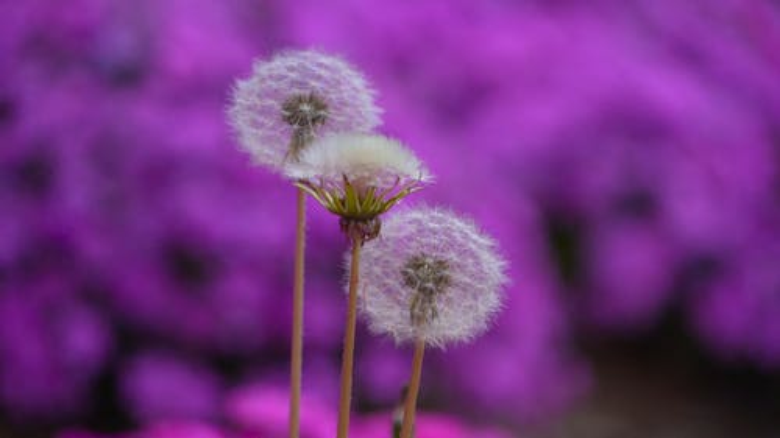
### will need to grip the dandelion seed head located at x=431, y=278, how wide is it
Report lengths in meters. Tell me briefly.
0.042 m or so.

### Tell me how long the white dandelion puff located at x=298, y=105 is, end to end. Report lengths in meters. Tell me briefly.
Roughly 0.043 m at its longest.

### I'd like to know the distance between the dandelion seed head located at x=431, y=278 and the white dandelion puff located at x=298, y=105. Report lengths in meters. Tell me briefly.
It's about 0.068 m.

### Checking: how far is the white dandelion puff located at x=298, y=105 from my camera right now, in meters? Tell me briefly.
Its depth is about 0.471 m.

